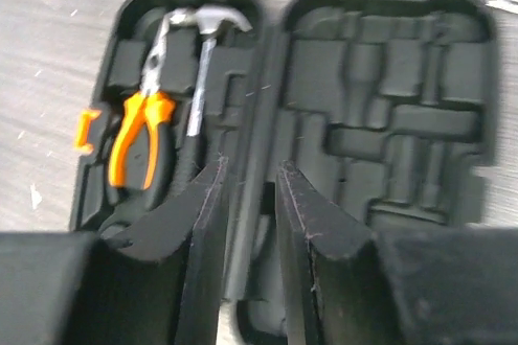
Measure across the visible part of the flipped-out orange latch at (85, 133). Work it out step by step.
Physical size ~ 3.7 cm
Edges: (82, 152), (91, 109)
Size in pixels = sqrt((91 - 82)**2 + (152 - 109)**2) = 44 px
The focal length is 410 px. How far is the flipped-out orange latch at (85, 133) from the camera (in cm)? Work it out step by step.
Depth = focal length * physical size / size in pixels = 410 * 3.7 / 44 = 34.5 cm
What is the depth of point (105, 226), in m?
0.342
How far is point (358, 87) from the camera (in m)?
0.286
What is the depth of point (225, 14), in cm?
32.1
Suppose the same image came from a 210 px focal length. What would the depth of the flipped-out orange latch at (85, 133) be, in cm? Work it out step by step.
Depth = focal length * physical size / size in pixels = 210 * 3.7 / 44 = 17.7 cm
